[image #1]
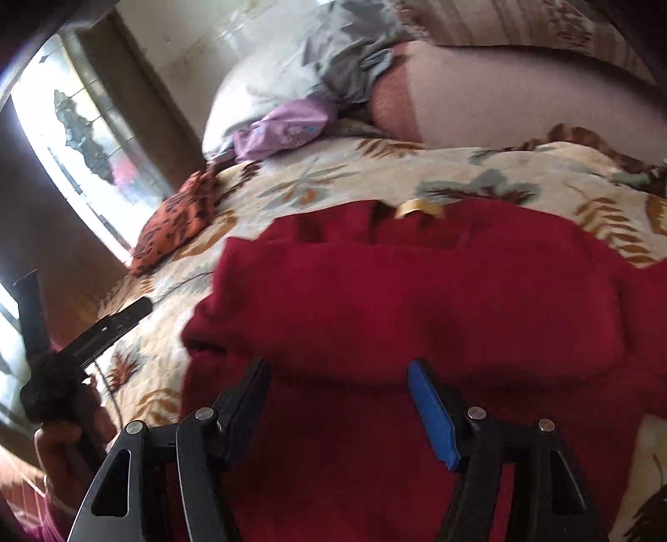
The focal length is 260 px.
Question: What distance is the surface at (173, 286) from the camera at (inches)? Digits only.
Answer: 13.8

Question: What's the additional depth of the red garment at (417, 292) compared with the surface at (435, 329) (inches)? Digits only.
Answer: 1.0

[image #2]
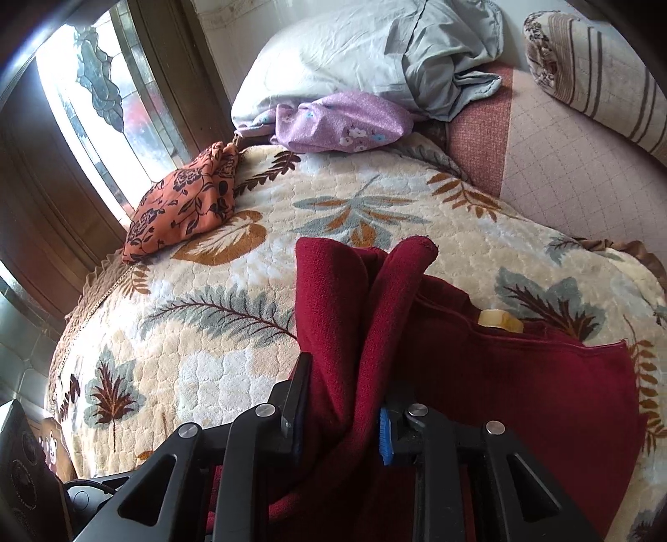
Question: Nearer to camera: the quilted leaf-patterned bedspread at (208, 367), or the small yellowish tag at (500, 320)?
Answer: small yellowish tag

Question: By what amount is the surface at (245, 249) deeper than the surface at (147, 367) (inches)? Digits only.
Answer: 3.0

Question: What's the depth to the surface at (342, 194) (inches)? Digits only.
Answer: 13.2

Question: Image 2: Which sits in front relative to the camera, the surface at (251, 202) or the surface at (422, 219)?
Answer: surface at (422, 219)

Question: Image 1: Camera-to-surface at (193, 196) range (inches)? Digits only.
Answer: 17.4

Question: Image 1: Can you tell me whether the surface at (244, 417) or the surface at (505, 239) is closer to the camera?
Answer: surface at (244, 417)

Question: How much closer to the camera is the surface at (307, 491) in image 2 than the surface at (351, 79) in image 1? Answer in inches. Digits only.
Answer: 10.7

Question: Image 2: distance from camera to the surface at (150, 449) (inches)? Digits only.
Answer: 7.0

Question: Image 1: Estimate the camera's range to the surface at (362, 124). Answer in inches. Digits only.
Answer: 15.8

